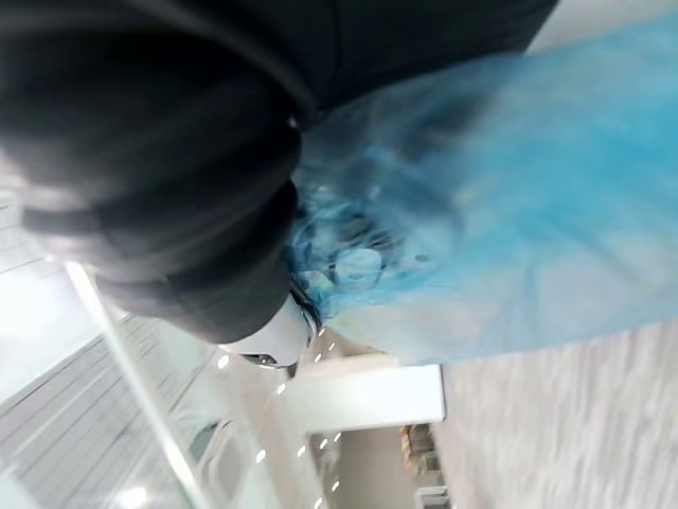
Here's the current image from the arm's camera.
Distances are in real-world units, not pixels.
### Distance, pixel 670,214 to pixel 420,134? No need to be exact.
3 inches.

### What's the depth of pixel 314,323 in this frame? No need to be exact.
4 inches.

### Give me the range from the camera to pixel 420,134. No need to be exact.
3 inches.

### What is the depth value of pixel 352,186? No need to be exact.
3 inches.

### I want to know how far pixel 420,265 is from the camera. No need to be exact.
4 inches.

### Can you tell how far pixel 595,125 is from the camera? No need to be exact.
3 inches.

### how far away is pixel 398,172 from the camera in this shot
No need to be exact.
3 inches.

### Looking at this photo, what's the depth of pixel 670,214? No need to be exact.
3 inches.

